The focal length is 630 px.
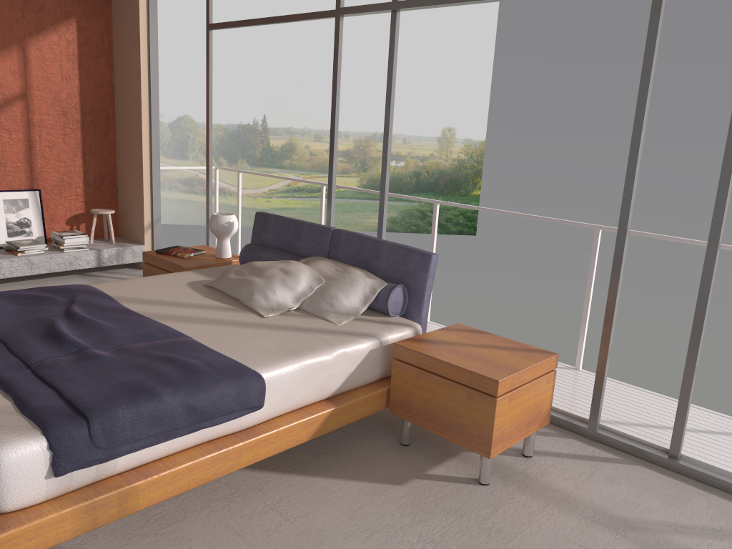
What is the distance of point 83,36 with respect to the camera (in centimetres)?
635

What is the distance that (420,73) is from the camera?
23028 millimetres

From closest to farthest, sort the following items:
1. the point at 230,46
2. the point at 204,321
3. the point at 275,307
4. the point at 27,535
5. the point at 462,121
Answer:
the point at 27,535 < the point at 204,321 < the point at 275,307 < the point at 230,46 < the point at 462,121

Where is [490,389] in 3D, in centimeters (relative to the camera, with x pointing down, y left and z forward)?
(52, -56, 285)

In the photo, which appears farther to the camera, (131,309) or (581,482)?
(131,309)

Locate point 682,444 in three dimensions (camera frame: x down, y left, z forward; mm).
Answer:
(876, -1626, 3259)

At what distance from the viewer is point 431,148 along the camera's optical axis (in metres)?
23.7

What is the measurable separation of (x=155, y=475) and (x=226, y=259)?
2641mm

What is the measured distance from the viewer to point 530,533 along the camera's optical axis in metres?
2.68

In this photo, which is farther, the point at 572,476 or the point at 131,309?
the point at 131,309

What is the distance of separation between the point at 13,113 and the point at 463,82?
19373mm

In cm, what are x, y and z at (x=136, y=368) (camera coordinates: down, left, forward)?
(39, 95, 263)

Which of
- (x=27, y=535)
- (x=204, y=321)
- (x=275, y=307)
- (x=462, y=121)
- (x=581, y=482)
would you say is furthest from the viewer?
(x=462, y=121)

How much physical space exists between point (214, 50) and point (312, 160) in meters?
5.04

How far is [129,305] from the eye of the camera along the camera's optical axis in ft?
11.7

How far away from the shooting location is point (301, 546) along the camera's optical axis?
251cm

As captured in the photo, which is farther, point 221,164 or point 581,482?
point 221,164

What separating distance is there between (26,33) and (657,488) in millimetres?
6387

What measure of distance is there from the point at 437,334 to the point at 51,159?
4859 millimetres

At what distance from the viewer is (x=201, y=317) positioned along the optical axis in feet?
11.3

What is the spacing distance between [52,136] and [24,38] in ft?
3.05

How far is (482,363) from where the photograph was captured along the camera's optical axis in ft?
9.90

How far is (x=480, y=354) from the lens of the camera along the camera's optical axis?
3132 mm
